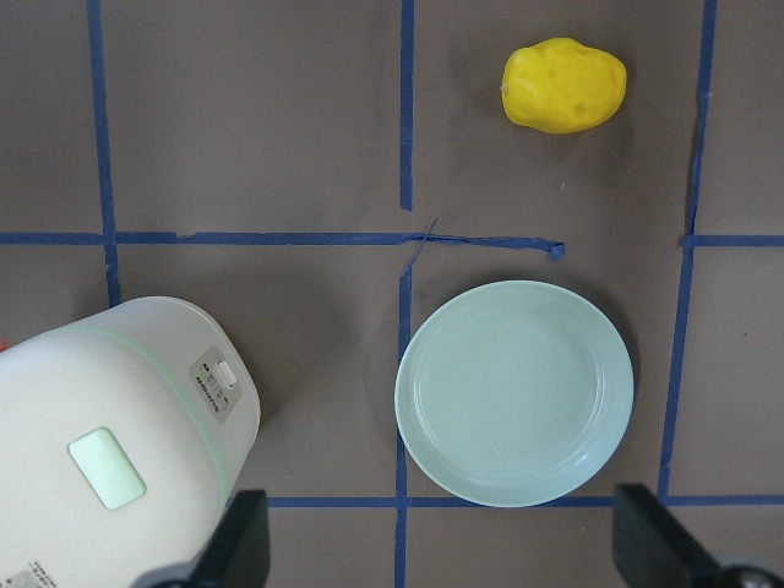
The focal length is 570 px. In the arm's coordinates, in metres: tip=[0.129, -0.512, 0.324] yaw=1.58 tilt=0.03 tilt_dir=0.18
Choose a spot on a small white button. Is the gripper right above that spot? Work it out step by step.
Small white button: pixel (227, 373)
Going straight down, the gripper lands at: (408, 314)
Error right in the image ≈ -0.133 m
Error up in the image ≈ -0.028 m
Image right, in the arm's axes = (cos(yaw), sin(yaw)) = (cos(1.58), sin(1.58)) = (-0.009, 1.000)
Image up, in the arm's axes = (-sin(yaw), cos(yaw)) = (-1.000, -0.009)
Move = error right * image right + error up * image up = -0.133 * (-0.009, 1.000) + (-0.028) * (-1.000, -0.009) = (0.029, -0.133) m
Goal = tip + move = (0.129, -0.512) + (0.029, -0.133) = (0.158, -0.645) m
Distance to move = sqrt(0.029^2 + (-0.133)^2) = 0.136 m
Lined up (within 0.02 m)? 0.136 >= 0.02, so no
